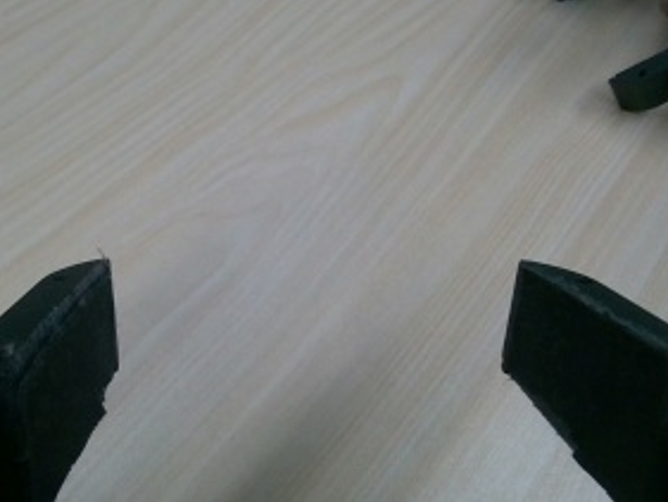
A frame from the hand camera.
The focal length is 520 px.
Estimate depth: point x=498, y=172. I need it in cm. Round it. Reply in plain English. I'd say 23 centimeters.
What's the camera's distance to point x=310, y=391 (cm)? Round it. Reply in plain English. 17 centimeters, roughly.
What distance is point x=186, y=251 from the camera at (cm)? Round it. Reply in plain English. 19 centimeters.
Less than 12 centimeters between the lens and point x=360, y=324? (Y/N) N.
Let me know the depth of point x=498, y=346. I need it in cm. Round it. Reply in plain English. It's 19 centimeters away.
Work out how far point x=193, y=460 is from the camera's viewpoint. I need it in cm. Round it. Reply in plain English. I'd say 15 centimeters.
